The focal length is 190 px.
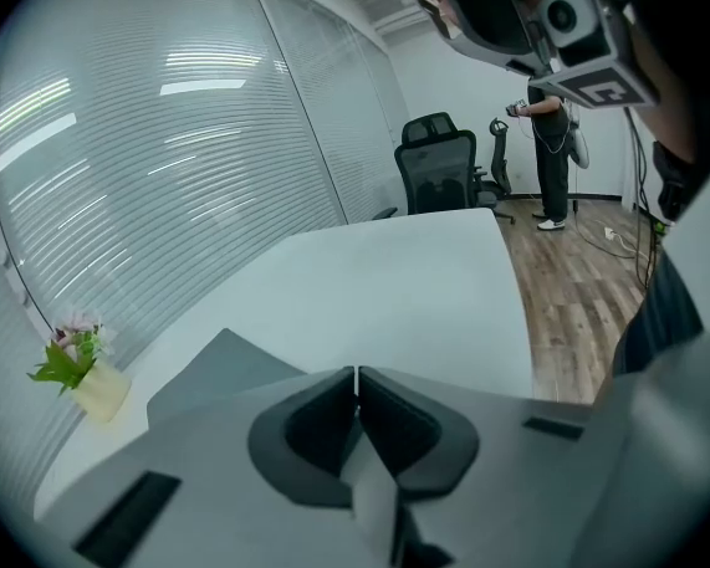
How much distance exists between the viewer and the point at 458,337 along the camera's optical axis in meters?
0.132

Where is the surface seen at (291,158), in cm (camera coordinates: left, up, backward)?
(24.3, 47.9, -60.6)

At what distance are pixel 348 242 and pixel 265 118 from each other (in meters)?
0.601

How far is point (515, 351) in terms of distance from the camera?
104 millimetres

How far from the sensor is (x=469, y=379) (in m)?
0.104

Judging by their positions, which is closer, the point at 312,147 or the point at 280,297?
the point at 280,297

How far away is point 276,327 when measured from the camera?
21.3 cm

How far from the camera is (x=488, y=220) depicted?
262 mm

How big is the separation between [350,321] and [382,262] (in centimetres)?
10.9

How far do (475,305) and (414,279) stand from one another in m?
0.075

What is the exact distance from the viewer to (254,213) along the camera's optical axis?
51.8cm

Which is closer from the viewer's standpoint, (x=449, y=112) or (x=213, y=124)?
(x=213, y=124)

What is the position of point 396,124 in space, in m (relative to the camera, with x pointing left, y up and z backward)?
(-0.403, 1.535, -1.436)

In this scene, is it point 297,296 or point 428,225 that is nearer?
point 297,296

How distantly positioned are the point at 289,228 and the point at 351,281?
0.495m

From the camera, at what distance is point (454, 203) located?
1007 millimetres

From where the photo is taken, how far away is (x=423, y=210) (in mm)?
1122

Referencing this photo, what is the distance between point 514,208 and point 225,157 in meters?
2.864

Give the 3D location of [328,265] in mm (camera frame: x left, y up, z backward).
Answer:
(44, 31, -309)

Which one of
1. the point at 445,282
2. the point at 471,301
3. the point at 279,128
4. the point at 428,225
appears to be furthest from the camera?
the point at 279,128

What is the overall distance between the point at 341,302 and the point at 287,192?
58.2cm

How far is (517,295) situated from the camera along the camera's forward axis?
5.40 inches

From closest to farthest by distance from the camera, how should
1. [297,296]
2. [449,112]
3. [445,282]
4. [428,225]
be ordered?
[445,282] → [297,296] → [428,225] → [449,112]
